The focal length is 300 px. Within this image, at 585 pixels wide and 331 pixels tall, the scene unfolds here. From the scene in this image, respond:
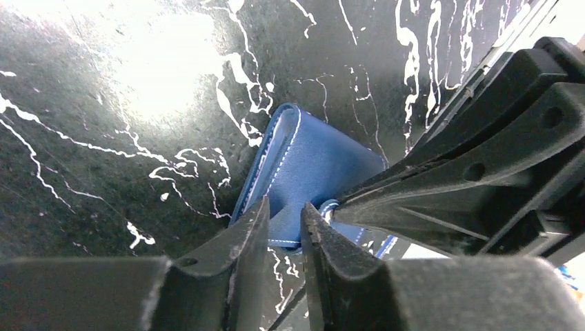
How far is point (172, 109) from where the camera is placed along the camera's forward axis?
120 millimetres

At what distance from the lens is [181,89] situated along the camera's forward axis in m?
0.120

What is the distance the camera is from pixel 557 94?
0.340 ft

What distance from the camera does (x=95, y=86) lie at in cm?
10.0

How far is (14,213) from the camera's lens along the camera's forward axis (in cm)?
9.6

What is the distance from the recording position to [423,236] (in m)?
0.171

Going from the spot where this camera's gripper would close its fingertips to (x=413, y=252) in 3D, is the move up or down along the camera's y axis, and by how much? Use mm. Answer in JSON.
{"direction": "down", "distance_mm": 90}

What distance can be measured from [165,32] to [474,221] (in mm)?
168

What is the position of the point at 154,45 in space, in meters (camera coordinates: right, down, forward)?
(-0.049, -0.045, 0.109)

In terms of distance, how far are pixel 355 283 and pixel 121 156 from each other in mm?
102

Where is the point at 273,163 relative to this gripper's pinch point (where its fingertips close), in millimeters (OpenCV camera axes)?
(-5, -20, 6)

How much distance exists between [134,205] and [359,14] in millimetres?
161

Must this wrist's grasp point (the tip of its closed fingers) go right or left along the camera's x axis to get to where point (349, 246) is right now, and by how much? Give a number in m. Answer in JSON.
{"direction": "right", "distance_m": 0.021}

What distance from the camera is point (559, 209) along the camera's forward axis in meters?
0.127

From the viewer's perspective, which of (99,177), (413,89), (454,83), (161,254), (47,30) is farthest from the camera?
(454,83)

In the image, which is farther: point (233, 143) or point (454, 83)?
point (454, 83)

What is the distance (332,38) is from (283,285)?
16.4cm

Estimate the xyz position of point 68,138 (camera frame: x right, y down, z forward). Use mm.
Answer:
(-74, -10, 99)

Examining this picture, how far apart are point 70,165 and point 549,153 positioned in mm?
168

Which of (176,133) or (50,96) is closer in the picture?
(50,96)

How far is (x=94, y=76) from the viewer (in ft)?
0.325

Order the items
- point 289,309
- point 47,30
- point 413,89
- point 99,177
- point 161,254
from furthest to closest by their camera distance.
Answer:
point 413,89
point 289,309
point 161,254
point 99,177
point 47,30

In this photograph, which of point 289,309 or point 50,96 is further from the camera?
point 289,309

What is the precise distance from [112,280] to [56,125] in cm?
9.0

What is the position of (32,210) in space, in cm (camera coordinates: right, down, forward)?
(-8.5, 1.4, 9.9)

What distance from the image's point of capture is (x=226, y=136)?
0.463 ft

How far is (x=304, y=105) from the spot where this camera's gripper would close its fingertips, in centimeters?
5.8
